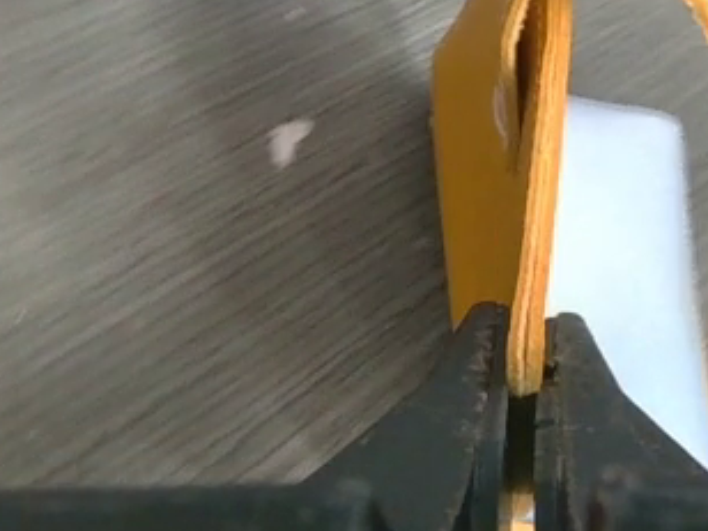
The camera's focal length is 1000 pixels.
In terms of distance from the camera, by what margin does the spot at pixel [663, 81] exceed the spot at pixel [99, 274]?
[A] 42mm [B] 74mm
B
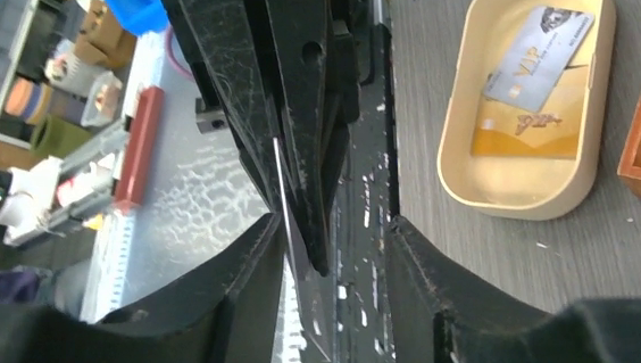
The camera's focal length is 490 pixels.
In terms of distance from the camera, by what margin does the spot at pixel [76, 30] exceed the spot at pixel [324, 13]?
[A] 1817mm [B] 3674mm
B
